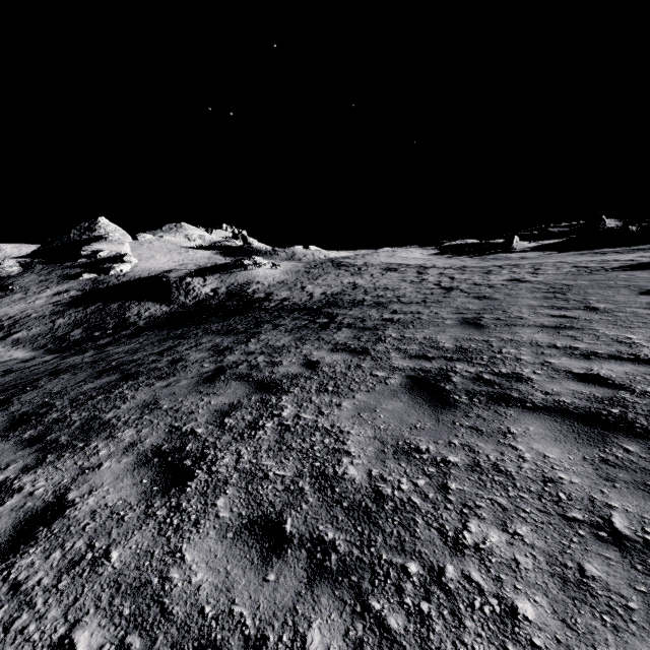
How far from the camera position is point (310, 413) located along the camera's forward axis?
4.01 m

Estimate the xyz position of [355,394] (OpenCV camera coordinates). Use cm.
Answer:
(42, 94, 441)

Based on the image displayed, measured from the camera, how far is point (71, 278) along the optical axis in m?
46.3

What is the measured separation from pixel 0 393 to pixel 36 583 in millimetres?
8411

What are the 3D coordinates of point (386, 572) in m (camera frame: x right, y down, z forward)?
(0.35, 1.40, 1.84)

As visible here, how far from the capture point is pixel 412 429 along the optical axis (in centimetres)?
334

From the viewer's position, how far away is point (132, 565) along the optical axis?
6.93ft

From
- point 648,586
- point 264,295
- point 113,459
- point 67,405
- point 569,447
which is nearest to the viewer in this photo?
point 648,586

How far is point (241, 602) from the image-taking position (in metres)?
1.77

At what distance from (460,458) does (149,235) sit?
89.0 metres

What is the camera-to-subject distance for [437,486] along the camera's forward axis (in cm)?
246

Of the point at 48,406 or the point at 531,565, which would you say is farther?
the point at 48,406

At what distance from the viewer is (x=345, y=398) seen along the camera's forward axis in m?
4.32

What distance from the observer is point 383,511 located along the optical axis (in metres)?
2.29

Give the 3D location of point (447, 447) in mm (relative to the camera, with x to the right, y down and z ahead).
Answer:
(1111, 1111, 2951)

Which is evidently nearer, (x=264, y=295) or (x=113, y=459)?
(x=113, y=459)

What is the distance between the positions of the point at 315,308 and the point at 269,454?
1198 cm

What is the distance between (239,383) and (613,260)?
2383cm

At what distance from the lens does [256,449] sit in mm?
3348

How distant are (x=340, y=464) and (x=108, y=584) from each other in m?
1.76

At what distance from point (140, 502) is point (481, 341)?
5791mm

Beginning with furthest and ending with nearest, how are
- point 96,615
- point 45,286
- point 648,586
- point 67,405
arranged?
point 45,286, point 67,405, point 96,615, point 648,586

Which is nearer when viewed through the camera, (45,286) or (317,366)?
(317,366)
